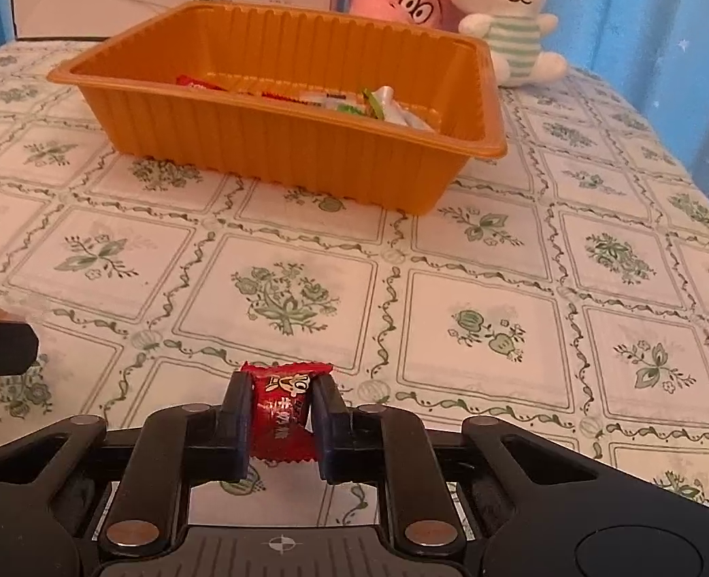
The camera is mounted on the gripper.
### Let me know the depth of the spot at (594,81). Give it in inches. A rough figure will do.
About 23 inches.

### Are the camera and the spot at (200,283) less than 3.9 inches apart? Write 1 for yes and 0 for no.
0

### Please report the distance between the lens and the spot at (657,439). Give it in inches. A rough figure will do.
About 8 inches.

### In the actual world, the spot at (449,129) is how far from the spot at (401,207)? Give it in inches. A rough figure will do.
About 4 inches.

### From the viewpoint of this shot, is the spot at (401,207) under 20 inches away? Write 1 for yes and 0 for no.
1

